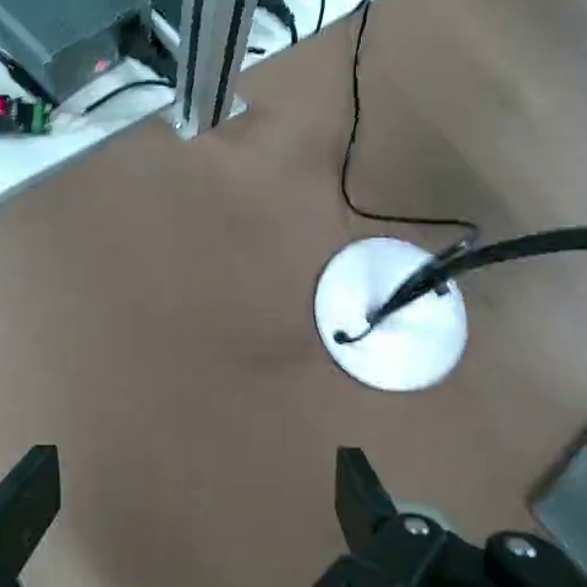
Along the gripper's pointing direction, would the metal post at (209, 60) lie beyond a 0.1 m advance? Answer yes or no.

Yes.

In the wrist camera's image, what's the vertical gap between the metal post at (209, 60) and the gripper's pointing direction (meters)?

Up 0.206 m.

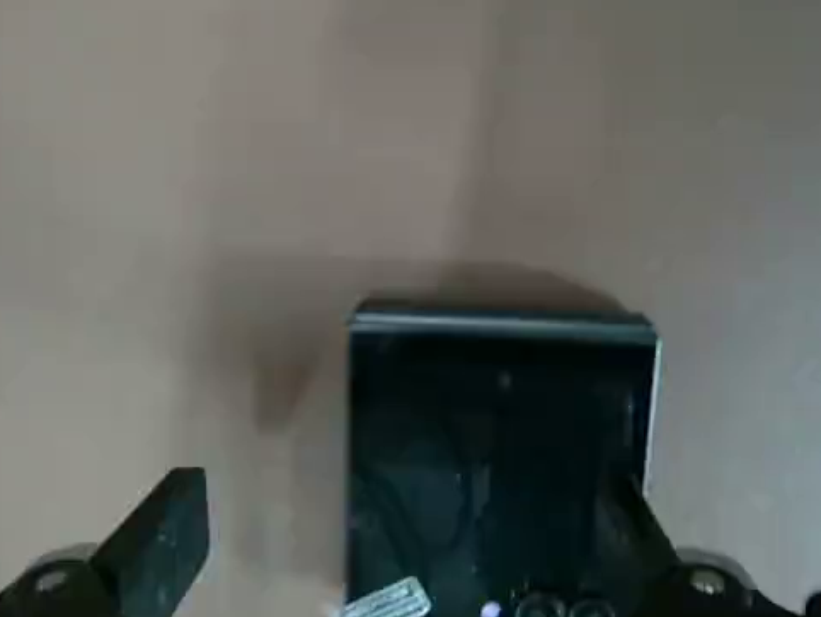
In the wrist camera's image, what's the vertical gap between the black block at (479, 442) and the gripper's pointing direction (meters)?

Up 0.011 m.

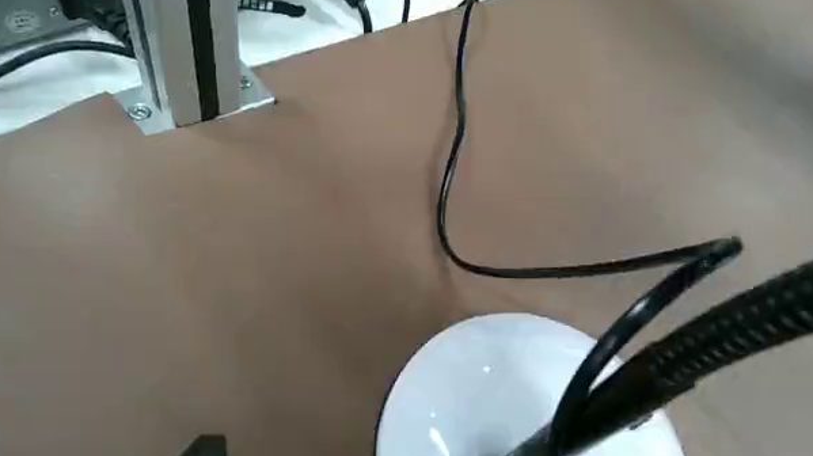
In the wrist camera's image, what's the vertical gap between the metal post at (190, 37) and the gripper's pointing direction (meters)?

Up 0.149 m.

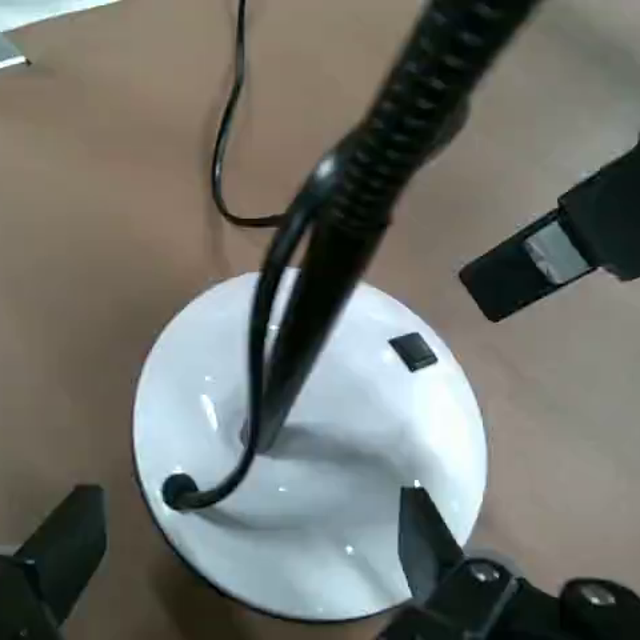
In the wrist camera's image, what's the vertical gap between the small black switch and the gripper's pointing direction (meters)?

Up 0.032 m.

